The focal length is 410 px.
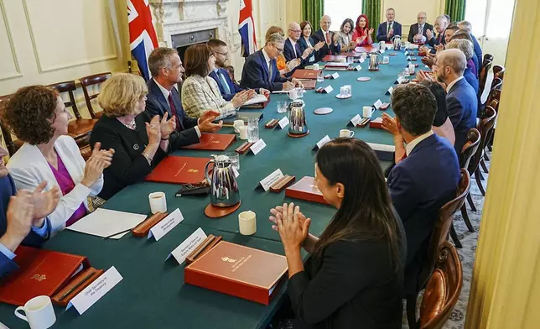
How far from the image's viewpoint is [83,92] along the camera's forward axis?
14.9ft

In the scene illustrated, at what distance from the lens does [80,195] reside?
1823mm

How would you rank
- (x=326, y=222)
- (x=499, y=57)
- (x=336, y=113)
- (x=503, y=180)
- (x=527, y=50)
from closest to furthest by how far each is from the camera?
(x=527, y=50) → (x=503, y=180) → (x=326, y=222) → (x=336, y=113) → (x=499, y=57)

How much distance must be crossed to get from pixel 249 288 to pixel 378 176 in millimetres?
493

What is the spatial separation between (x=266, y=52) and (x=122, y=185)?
2.77 metres

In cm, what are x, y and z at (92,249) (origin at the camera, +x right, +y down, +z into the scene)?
(-65, 31, 152)

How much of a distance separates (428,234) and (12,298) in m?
1.60

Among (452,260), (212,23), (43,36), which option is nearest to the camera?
(452,260)

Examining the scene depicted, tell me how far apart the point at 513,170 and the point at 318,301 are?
0.63 metres

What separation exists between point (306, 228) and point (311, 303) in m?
0.24

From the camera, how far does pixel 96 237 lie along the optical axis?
1.60 m

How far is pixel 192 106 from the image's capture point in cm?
334

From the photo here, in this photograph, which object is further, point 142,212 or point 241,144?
point 241,144

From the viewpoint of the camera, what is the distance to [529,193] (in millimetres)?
627

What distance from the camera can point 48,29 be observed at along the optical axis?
414 cm

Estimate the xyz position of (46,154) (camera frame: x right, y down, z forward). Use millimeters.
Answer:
(-1051, -45, 1941)

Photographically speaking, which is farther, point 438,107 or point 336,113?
point 336,113

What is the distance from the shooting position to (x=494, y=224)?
2.89 ft

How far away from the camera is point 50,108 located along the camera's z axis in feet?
6.02

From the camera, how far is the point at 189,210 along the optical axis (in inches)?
70.2

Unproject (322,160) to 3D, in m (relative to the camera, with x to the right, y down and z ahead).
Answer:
(0.15, -0.01, 1.22)

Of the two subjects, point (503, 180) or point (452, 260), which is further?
point (452, 260)

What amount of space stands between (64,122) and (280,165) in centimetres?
108
